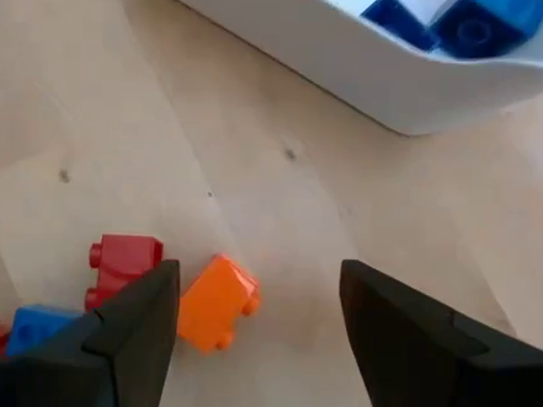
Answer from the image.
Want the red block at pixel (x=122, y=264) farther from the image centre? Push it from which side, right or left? right
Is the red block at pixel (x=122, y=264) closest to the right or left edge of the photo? left
